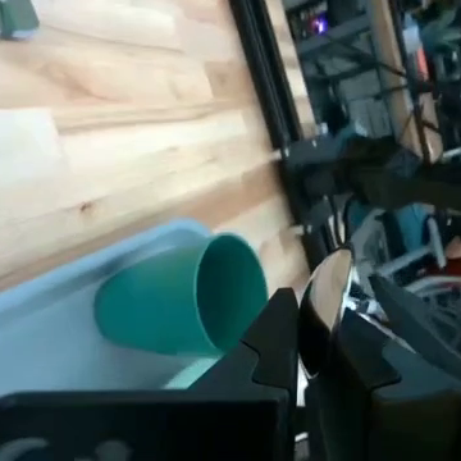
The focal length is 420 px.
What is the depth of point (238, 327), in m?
0.295
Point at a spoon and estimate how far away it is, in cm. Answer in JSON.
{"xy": [325, 297], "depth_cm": 8.9}
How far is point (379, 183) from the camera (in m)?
0.509
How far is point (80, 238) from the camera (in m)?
0.294
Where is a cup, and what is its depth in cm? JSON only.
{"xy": [185, 304], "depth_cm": 24.1}
